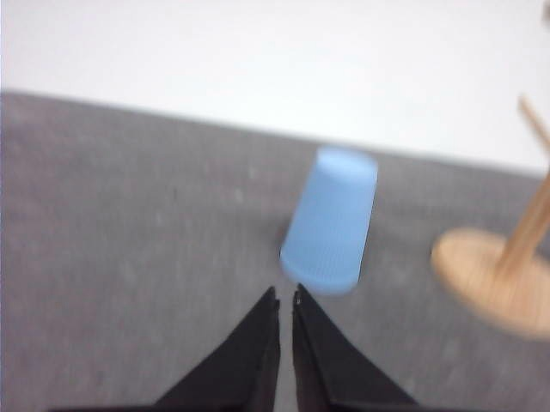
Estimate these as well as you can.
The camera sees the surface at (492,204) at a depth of 24.7in.
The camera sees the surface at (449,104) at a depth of 29.6in.
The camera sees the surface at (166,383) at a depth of 10.1in.
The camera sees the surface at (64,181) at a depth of 17.7in.
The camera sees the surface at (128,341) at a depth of 11.0in.
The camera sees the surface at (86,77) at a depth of 26.4in.
